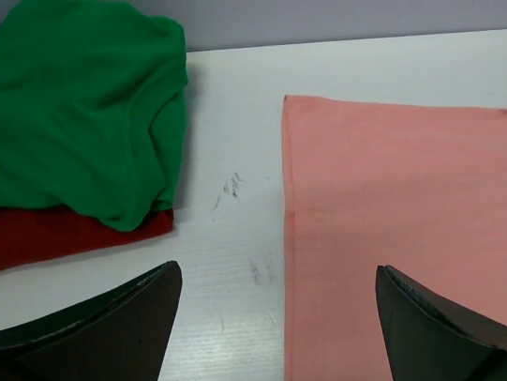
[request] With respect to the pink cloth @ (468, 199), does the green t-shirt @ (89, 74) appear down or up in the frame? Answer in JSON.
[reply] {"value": "up"}
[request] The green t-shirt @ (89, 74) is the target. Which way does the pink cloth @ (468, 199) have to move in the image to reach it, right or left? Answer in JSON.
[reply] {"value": "left"}
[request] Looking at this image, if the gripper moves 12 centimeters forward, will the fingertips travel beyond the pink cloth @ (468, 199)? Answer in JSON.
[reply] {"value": false}
